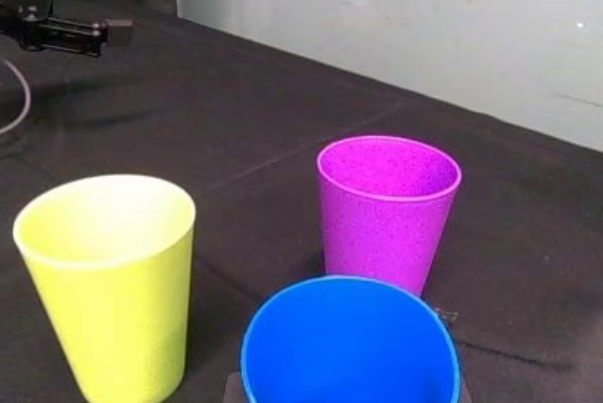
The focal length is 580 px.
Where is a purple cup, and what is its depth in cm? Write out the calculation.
Location: (366, 222)
Opposite edges: (321, 195), (444, 224)
Apparent size = √((444 − 321)² + (224 − 195)²) = 126 px
Physical size ≈ 5.5 cm
Depth = focal length × physical size / apparent size = 580 × 5.5 / 126 = 25.3 cm
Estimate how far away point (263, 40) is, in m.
1.127
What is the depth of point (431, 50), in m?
0.867
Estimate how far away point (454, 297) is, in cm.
31.0
